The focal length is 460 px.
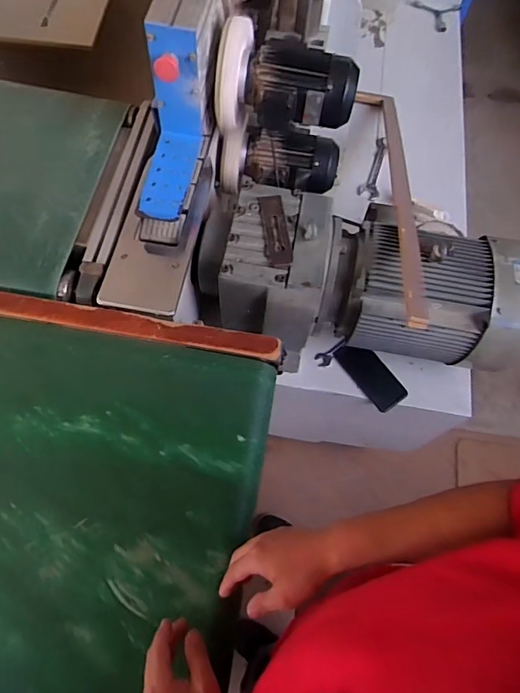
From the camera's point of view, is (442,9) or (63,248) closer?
(63,248)

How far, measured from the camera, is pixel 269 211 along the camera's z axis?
94.0cm

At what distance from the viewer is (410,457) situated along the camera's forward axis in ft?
5.91

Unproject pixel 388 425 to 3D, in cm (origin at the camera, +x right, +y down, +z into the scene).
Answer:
(51.0, 31.5, 184.4)

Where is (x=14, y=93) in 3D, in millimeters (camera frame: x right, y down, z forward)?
(-548, -565, 1035)

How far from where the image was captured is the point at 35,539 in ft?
2.10

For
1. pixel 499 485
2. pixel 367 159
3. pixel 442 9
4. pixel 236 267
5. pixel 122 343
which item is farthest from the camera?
pixel 442 9

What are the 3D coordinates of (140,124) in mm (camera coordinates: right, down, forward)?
(-261, -486, 1015)

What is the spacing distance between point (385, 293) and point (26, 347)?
0.66m

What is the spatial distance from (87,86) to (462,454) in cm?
249.1

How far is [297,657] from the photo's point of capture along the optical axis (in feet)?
1.39

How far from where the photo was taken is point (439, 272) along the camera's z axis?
0.92 m

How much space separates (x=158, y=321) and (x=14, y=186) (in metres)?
0.42

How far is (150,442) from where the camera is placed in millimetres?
704

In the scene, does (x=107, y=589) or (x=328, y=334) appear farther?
(x=328, y=334)

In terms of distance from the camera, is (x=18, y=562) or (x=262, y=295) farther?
(x=262, y=295)

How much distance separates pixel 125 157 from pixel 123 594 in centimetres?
79.8

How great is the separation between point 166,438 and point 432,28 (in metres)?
2.27

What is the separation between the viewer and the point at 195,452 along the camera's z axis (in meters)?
0.70

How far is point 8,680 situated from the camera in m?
0.57

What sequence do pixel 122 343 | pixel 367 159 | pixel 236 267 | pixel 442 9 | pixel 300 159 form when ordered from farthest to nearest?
pixel 442 9 → pixel 367 159 → pixel 300 159 → pixel 236 267 → pixel 122 343

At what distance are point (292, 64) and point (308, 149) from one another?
217 mm

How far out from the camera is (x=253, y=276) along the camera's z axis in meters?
0.87
